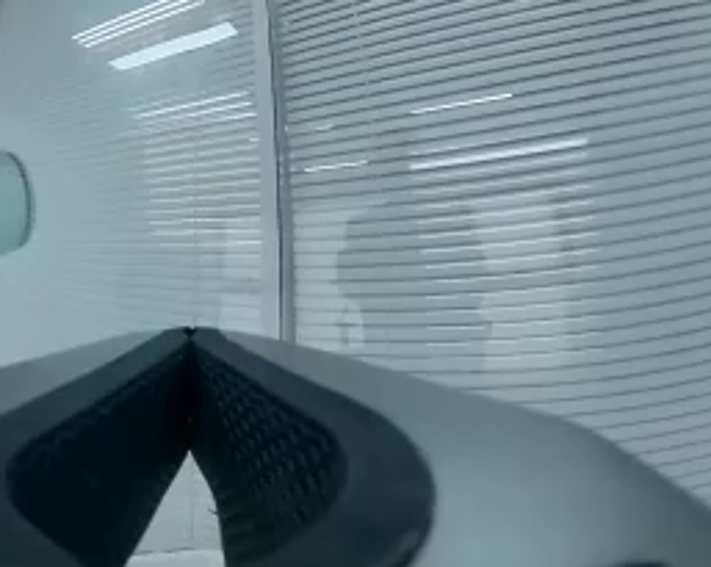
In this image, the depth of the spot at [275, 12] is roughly 67.2 centimetres.
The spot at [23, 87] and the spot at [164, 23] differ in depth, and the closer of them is the spot at [164, 23].
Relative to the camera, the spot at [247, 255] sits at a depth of 71.3 centimetres.
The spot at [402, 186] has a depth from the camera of 65.9 centimetres.
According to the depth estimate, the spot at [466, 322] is 65.8 centimetres from the camera.
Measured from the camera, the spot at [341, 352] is 69.7 centimetres away.
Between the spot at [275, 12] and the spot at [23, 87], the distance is 80.6 centimetres.
